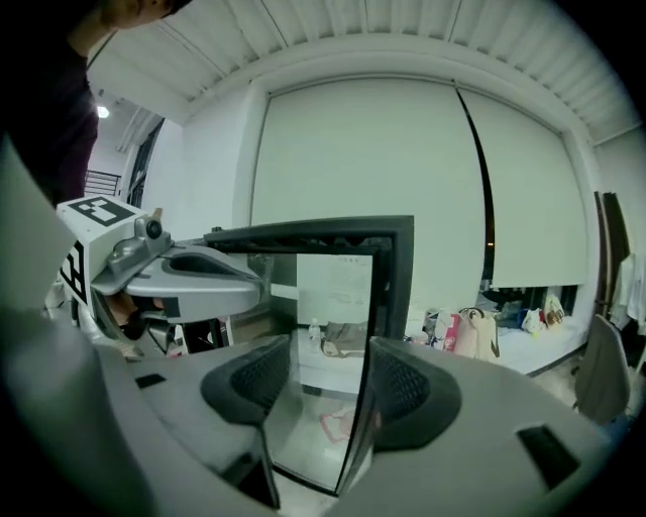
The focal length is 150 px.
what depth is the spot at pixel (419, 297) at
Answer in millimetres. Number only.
888
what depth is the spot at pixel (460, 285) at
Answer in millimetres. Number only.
831
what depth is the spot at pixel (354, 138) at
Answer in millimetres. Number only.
897
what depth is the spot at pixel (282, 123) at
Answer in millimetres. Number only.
985
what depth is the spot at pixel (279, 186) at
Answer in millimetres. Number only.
1016
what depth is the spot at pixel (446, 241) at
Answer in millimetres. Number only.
838
